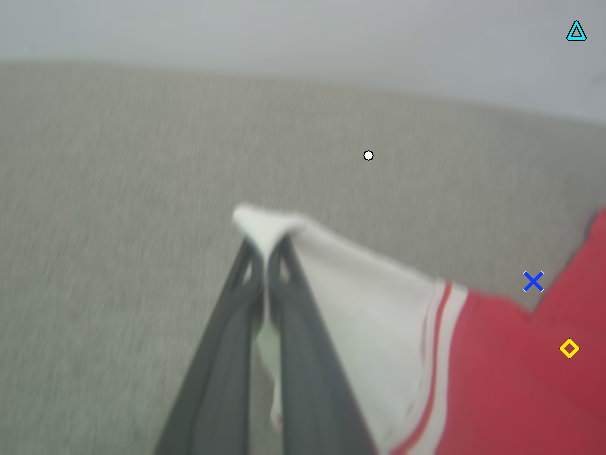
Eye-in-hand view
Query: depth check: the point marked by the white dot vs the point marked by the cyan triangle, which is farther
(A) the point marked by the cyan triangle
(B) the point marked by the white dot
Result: (A) the point marked by the cyan triangle
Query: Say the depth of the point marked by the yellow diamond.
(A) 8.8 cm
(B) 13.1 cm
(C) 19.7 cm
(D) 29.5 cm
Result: (C) 19.7 cm
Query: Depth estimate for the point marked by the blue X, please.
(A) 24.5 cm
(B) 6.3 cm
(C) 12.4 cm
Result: (A) 24.5 cm
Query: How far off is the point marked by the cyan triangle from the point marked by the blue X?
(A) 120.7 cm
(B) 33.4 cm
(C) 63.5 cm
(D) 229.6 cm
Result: (C) 63.5 cm
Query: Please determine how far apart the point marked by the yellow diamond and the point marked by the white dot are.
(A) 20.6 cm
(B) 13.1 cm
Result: (A) 20.6 cm
